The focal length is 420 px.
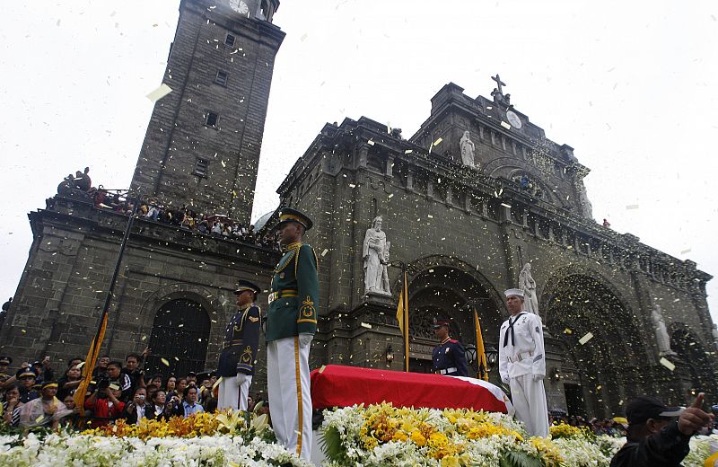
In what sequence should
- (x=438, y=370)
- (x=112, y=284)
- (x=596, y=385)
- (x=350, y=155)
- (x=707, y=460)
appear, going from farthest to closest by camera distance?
1. (x=596, y=385)
2. (x=350, y=155)
3. (x=112, y=284)
4. (x=438, y=370)
5. (x=707, y=460)

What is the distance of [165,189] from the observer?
1927 centimetres

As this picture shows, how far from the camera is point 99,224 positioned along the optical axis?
1301 centimetres

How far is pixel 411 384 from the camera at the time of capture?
17.4 feet

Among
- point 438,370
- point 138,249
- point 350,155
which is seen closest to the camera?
point 438,370

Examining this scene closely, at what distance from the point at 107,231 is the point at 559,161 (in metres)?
26.1

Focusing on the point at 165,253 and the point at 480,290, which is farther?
the point at 480,290

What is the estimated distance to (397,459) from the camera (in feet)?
10.8

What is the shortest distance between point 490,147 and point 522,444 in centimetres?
2249

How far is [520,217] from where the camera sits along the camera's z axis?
68.9ft

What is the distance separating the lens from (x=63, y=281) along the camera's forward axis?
39.7 ft

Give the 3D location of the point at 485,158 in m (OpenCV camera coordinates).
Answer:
(7.13, -4.21, 23.72)

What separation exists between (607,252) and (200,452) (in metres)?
26.8

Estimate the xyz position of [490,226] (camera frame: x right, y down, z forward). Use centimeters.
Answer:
(617, -32, 1981)

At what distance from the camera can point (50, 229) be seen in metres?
12.4

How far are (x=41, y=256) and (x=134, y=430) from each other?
11259 mm

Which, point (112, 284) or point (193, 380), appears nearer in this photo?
point (193, 380)

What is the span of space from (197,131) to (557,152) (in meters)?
22.6

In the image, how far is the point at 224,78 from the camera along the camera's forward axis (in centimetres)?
2322

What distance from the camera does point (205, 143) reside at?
21.1m

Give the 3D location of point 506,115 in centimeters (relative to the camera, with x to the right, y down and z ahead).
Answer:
(931, -744, 2664)

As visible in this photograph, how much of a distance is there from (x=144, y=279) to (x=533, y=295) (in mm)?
15268

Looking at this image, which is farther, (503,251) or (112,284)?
(503,251)
